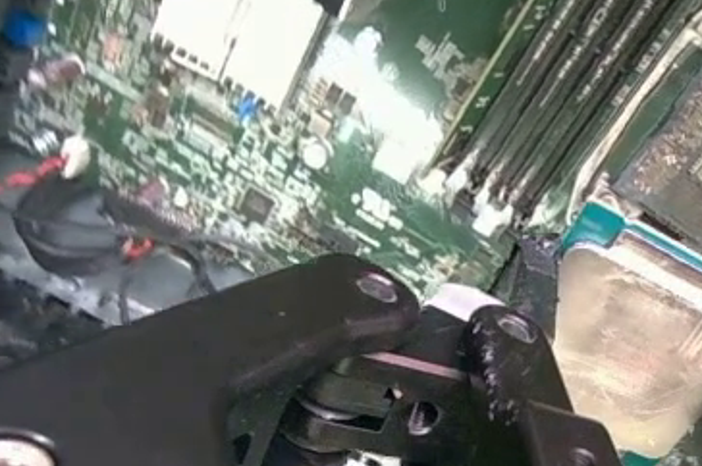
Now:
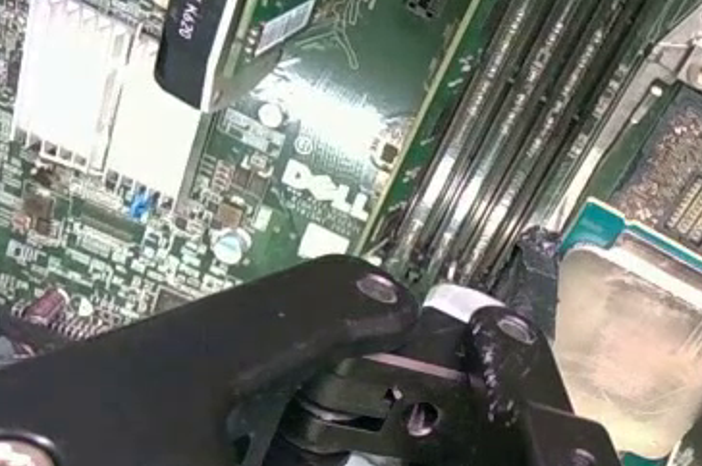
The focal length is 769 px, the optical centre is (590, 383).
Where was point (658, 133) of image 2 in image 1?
[689, 91]
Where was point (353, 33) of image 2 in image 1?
out of view
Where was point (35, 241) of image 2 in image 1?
[149, 133]
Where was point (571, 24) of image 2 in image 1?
out of view
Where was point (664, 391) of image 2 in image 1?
moved
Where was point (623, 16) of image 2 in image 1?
out of view
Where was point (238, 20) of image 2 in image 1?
out of view
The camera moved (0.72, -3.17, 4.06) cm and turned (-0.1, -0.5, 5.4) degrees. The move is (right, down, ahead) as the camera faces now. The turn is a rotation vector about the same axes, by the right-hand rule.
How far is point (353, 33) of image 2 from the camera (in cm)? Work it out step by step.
In image 1: out of view, so can't triangulate
Depth ≈ 20.3 cm
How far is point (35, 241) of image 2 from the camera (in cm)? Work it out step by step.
In image 1: (149, 133)
Lens distortion: too large to triangulate
Depth ≈ 23.4 cm
